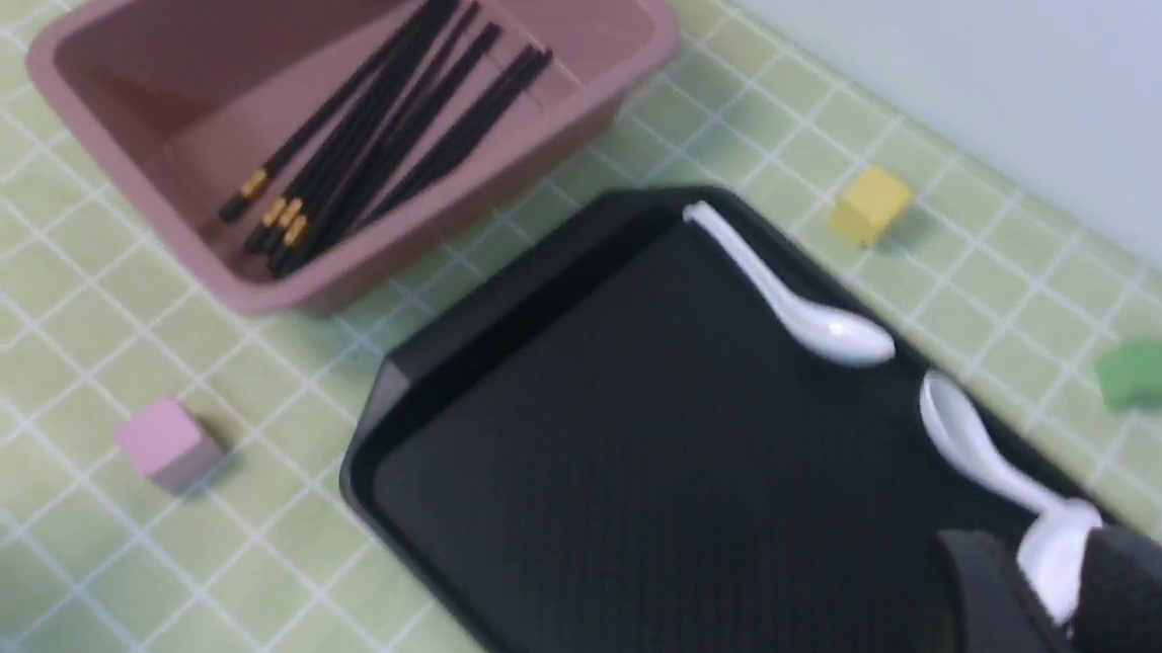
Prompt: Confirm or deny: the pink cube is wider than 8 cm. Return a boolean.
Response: False

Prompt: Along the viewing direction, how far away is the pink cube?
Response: 47.6 cm

